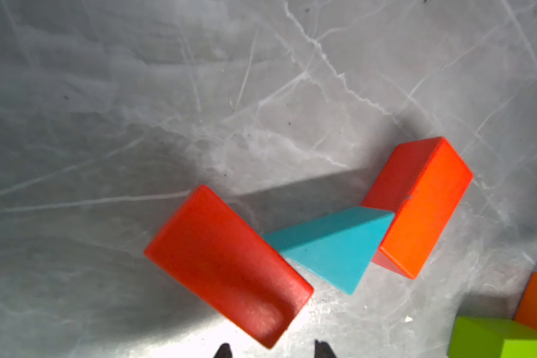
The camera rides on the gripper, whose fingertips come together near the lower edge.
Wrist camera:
- How much approach distance remains between the fingertips and the teal triangle at pixel (332, 246)? Reply in plain English.
- Looking down the gripper's axis, the fingertips are behind the teal triangle at pixel (332, 246) by 24 millimeters.
- which way in the cam pic up or down so the jaws face the teal triangle at pixel (332, 246)
Reply in plain English.
- To be aimed dead at the teal triangle at pixel (332, 246), I should move in my camera view up.
- How far do I shift left or right to line up with the teal triangle at pixel (332, 246)? Reply in plain English.
- To line the gripper up with the teal triangle at pixel (332, 246), it needs to move 20 millimeters to the right.
